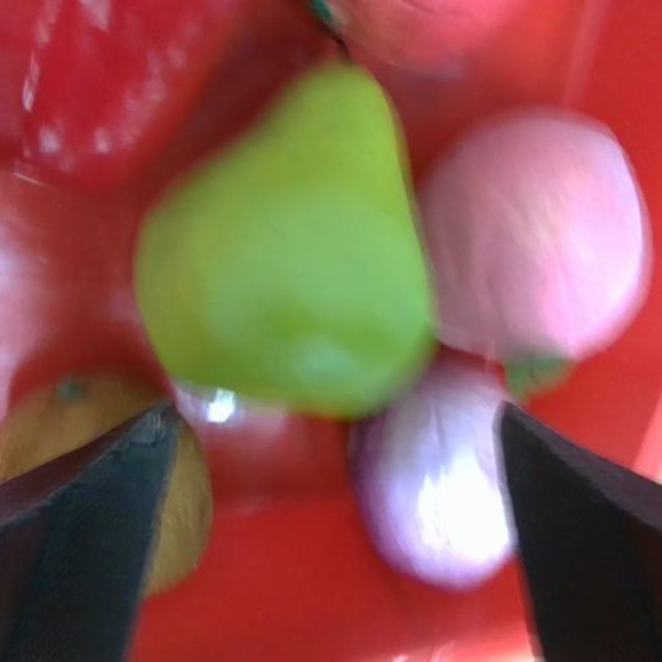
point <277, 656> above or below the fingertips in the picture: Below.
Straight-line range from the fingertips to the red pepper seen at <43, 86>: 9.3 cm.
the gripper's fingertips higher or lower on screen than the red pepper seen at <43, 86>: Lower.
